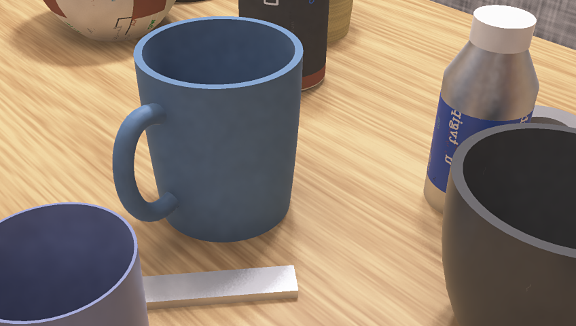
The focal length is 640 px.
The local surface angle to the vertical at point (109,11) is 21 deg.
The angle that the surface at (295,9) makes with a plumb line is 0 deg.
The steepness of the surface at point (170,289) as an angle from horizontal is 0 deg.
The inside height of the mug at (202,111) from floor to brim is 9.3 cm.
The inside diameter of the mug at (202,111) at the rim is 7.6 cm.
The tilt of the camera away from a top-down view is 55 deg.
